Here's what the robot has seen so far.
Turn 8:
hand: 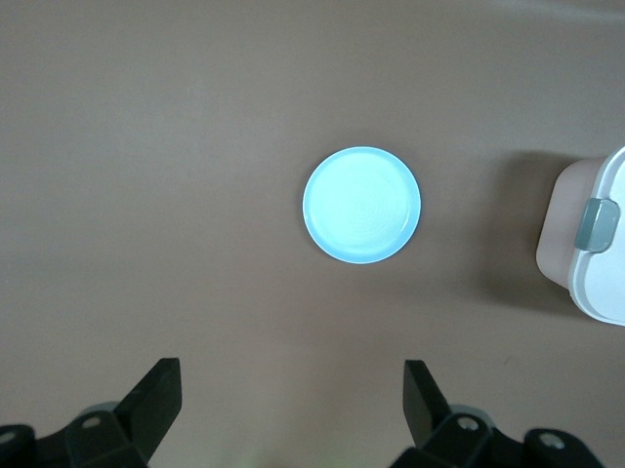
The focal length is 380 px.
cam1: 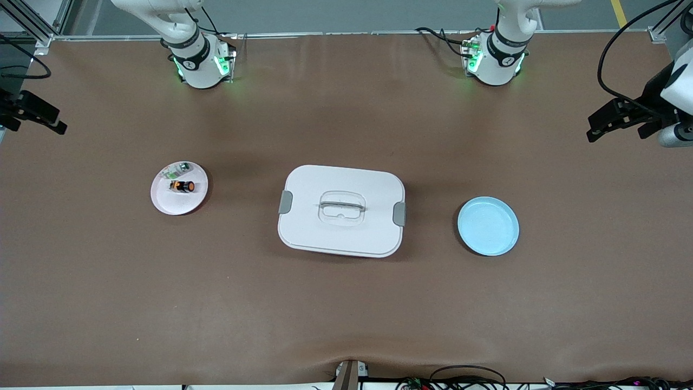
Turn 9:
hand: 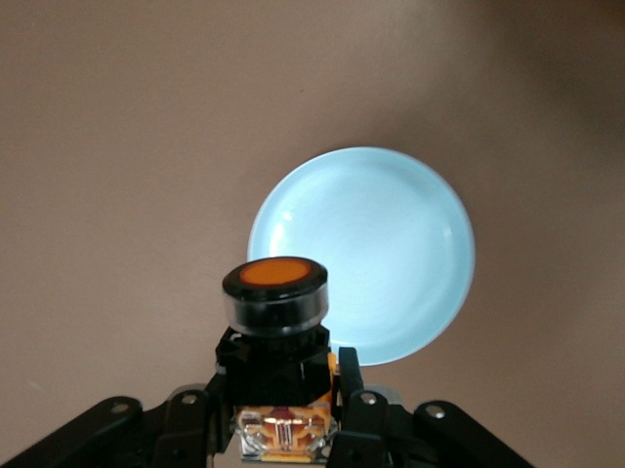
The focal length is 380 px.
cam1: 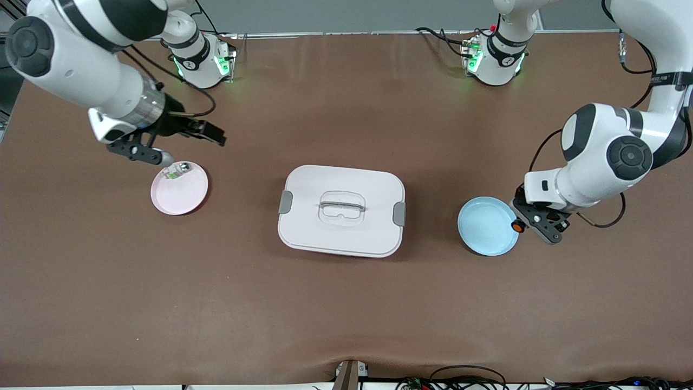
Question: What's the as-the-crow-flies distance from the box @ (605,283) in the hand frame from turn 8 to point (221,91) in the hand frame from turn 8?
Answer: About 60.1 cm.

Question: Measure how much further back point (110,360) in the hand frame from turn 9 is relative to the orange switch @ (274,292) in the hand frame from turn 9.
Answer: About 23.4 cm.

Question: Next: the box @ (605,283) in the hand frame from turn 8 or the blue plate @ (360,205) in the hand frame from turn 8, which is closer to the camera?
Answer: The box.

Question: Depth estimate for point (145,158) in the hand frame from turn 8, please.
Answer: About 61.5 cm.

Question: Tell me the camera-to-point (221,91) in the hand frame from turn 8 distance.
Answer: About 59.4 cm.

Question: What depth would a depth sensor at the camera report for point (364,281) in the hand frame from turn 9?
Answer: About 33.1 cm.

